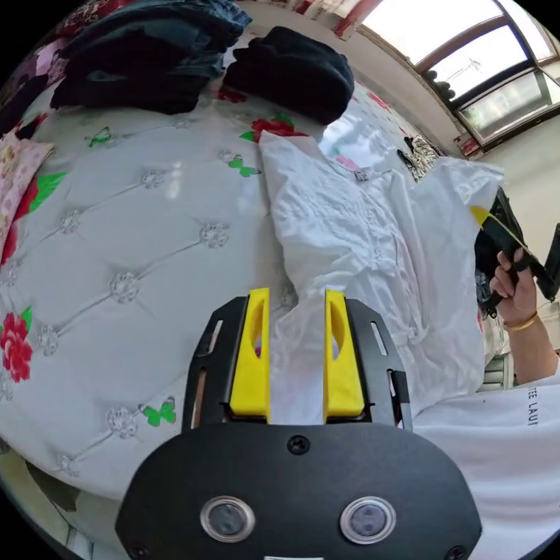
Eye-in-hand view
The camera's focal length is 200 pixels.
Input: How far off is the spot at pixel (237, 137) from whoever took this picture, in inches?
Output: 12in
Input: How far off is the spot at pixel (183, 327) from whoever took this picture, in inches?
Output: 8in
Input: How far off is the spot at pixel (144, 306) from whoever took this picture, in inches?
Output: 7in
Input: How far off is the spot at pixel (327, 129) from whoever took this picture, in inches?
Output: 18in
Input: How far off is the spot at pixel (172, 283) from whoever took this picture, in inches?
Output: 8in
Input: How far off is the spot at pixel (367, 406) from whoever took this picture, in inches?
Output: 2in
